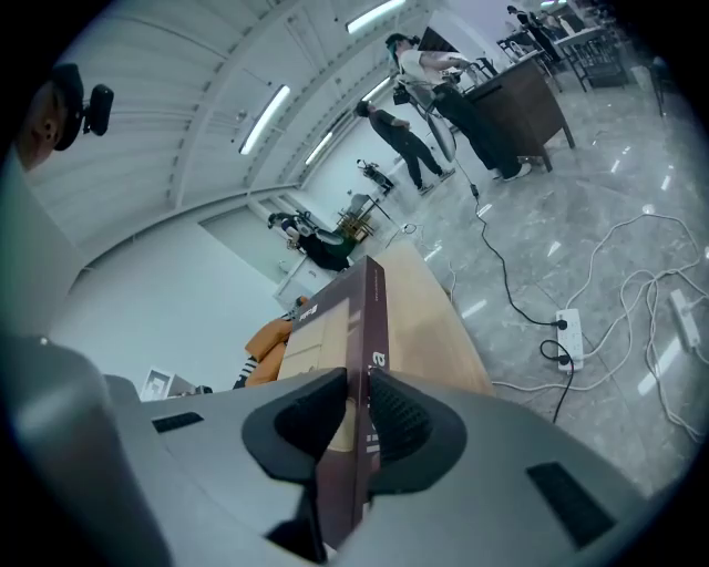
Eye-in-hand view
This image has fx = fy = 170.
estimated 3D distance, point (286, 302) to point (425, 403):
9 feet
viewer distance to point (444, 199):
6 feet
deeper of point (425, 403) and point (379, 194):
point (379, 194)
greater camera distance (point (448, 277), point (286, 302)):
point (286, 302)
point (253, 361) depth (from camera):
5 feet
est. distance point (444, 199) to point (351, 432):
8 feet
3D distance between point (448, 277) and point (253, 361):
7 feet
